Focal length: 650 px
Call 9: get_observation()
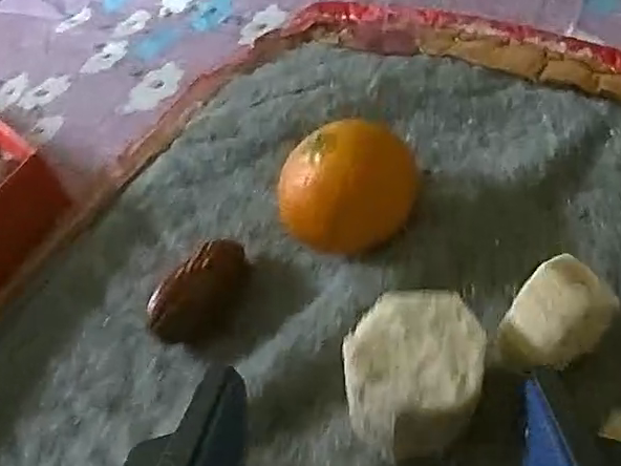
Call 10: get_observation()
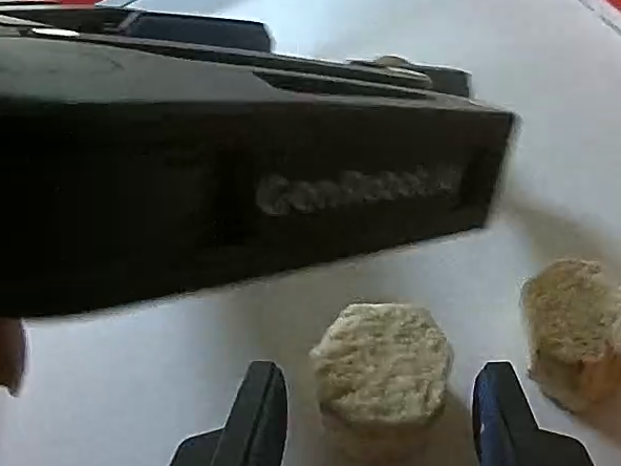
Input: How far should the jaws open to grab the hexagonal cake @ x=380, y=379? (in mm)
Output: 25
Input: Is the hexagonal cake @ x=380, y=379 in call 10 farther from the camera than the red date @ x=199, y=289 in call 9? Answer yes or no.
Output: No
